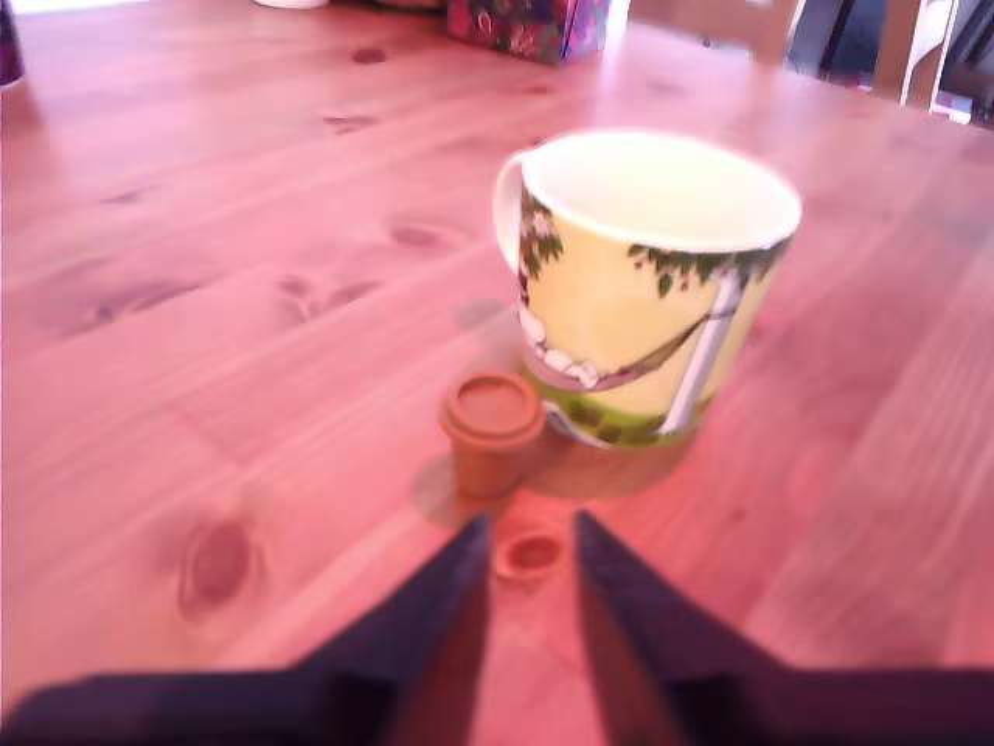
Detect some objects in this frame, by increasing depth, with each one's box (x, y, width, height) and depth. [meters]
yellow mug: [494, 129, 307, 319], 0.185 m
small terracotta pot: [440, 371, 105, 125], 0.197 m
wooden chair: [873, 0, 85, 110], 0.674 m

